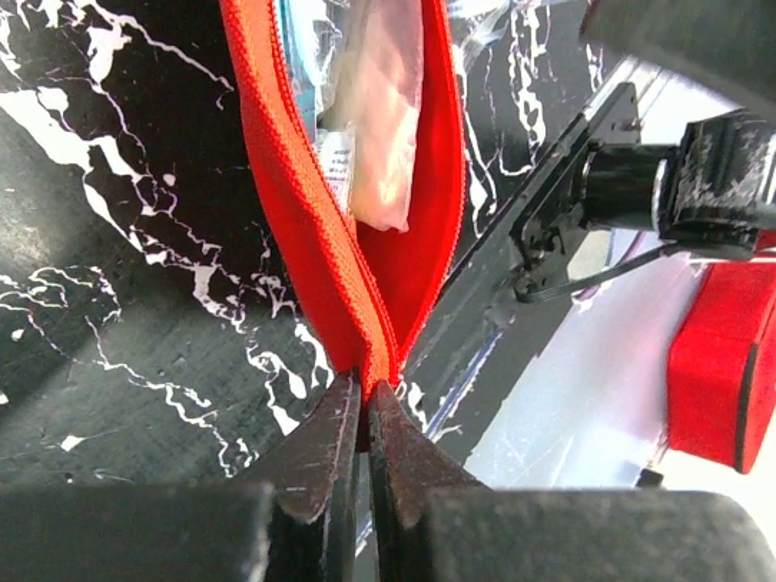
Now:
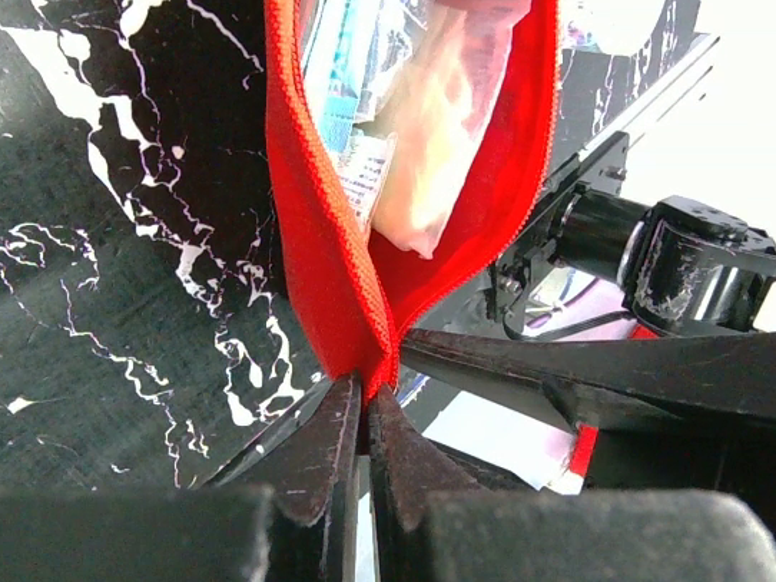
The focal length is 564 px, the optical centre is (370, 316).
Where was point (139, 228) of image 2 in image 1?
[149, 257]
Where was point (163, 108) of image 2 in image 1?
[147, 140]
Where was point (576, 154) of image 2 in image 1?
[581, 113]
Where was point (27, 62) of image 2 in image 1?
[14, 121]
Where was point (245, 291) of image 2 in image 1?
[266, 303]
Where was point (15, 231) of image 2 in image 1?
[34, 277]
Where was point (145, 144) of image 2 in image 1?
[137, 177]
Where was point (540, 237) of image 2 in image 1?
[564, 203]
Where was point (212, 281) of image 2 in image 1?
[231, 298]
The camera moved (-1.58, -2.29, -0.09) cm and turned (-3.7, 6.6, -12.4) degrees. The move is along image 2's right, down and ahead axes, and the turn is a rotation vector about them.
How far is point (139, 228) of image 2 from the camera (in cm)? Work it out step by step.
Same point in image 1: (149, 257)
Lens distortion: small
With the camera's turn undone = (149, 257) rotated by (3.7, -6.6, 12.4) degrees = (91, 159)
Shift in y = 159 − 228 = -69 px
Pixels from centre = 159 − 316 = -157 px
Depth = (focal length × move down − pixels from centre × move ahead) ÷ shift = (564 × (-2.29) − (-157) × (-0.09)) ÷ (-69) = (-1291.56 − 14.13) ÷ (-69) = -1305.69 ÷ (-69) = 18.9 cm
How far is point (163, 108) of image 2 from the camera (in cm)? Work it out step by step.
Same point in image 1: (147, 140)
Lens distortion: small
With the camera's turn undone = (147, 140) rotated by (3.7, -6.6, 12.4) degrees = (113, 34)
Shift in y = 34 − 108 = -74 px
Pixels from centre = 34 − 316 = -282 px
Depth = (focal length × move down − pixels from centre × move ahead) ÷ shift = (564 × (-2.29) − (-282) × (-0.09)) ÷ (-74) = (-1291.56 − 25.38) ÷ (-74) = -1316.94 ÷ (-74) = 17.8 cm
